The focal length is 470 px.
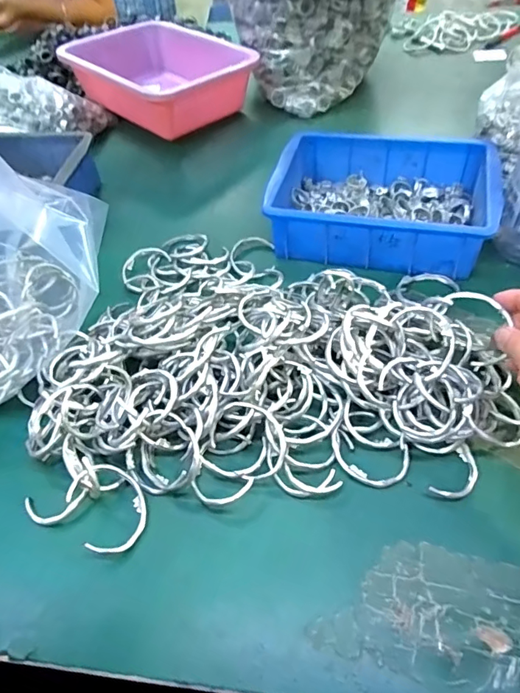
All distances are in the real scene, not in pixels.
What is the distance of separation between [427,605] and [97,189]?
0.65 meters

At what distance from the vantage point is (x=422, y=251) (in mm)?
498

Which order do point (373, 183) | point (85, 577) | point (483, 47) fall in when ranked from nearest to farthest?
point (85, 577), point (373, 183), point (483, 47)

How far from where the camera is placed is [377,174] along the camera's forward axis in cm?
61.0

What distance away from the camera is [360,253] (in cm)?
52.5

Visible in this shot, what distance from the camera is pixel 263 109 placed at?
31.74 inches

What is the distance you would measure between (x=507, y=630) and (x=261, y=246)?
0.45m

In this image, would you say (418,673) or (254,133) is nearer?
(418,673)

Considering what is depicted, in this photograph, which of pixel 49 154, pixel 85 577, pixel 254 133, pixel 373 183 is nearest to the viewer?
pixel 85 577

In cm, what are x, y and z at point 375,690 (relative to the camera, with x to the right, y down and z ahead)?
(7.3, 21.7, 29.6)

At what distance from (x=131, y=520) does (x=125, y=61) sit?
32.76 inches

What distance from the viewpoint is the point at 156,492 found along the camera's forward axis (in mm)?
388

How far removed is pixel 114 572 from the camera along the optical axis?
1.165 ft

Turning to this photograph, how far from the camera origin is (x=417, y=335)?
429mm

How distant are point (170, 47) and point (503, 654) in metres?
0.99

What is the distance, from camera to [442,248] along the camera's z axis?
490mm

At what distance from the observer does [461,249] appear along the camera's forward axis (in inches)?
19.15

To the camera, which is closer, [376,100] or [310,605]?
[310,605]

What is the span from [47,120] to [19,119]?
0.04 meters

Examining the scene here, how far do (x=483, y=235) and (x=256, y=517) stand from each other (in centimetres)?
34.6

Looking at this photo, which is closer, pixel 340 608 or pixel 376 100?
pixel 340 608

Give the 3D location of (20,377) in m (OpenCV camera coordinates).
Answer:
(-0.216, 0.028, 0.424)

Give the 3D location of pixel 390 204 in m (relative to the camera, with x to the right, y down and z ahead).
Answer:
(0.161, -0.175, 0.580)
